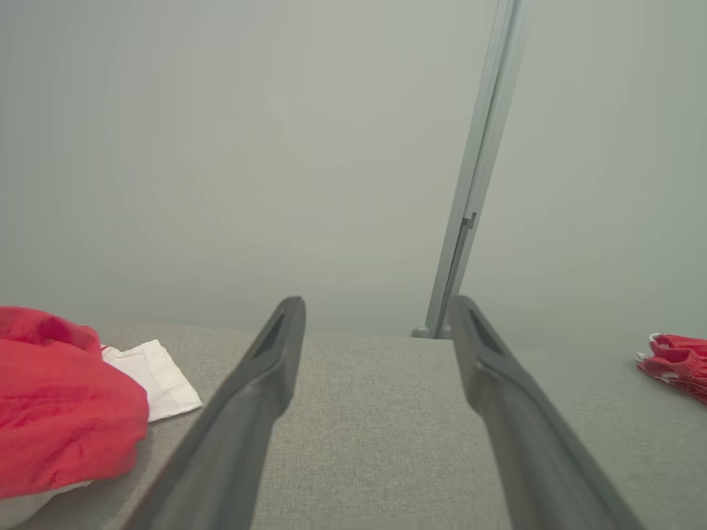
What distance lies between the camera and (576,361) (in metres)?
0.48

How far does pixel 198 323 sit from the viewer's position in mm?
734

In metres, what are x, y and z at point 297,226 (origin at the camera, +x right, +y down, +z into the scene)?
(-0.104, -0.071, 0.690)

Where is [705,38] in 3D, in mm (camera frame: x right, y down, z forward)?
(695, -451, 628)

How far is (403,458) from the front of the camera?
28.1cm

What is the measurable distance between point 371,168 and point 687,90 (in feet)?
2.21

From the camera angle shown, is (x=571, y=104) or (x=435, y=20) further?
(x=571, y=104)

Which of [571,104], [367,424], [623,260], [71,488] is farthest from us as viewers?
[623,260]

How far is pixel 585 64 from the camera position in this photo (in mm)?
636

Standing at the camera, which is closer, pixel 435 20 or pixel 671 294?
pixel 435 20

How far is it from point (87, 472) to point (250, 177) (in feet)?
1.71

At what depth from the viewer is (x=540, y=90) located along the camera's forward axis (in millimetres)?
650

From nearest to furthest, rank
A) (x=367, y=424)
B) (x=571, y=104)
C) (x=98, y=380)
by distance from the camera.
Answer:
(x=98, y=380) < (x=367, y=424) < (x=571, y=104)

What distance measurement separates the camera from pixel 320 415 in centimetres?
31.8

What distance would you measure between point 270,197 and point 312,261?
0.14 m

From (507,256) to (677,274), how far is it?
463mm

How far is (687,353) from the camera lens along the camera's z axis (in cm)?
42.2

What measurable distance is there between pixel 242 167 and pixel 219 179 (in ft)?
0.15

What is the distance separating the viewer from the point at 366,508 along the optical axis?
9.46 inches

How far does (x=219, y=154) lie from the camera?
632 millimetres

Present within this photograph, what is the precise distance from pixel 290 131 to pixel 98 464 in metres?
0.54

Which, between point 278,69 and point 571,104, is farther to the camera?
point 571,104

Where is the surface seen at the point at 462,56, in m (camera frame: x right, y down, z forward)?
(0.188, -0.364, 0.613)
